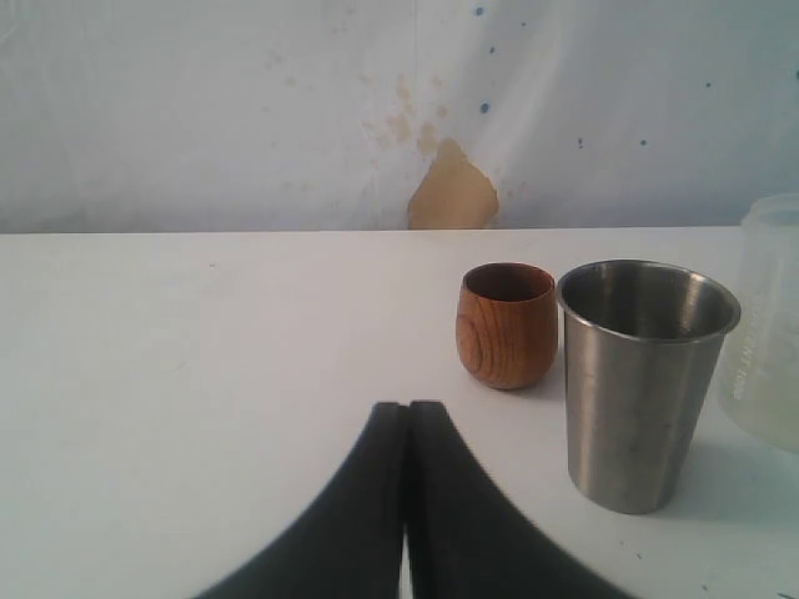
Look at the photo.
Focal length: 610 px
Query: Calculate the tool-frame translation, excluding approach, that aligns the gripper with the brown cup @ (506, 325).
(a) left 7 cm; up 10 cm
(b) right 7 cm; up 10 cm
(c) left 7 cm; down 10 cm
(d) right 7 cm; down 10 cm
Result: d
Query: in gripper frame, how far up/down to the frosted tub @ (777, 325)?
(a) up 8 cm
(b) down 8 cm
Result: b
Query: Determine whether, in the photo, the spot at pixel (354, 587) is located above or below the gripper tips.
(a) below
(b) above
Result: a
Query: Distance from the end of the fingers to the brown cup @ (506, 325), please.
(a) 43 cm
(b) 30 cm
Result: b
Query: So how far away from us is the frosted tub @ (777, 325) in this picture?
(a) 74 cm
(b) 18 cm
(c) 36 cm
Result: c
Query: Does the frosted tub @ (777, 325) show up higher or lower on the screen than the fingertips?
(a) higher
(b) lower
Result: a
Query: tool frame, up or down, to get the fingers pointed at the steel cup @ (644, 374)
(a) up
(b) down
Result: b
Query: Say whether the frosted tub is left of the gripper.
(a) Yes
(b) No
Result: b
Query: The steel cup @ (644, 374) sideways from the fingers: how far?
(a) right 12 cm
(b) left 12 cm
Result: a
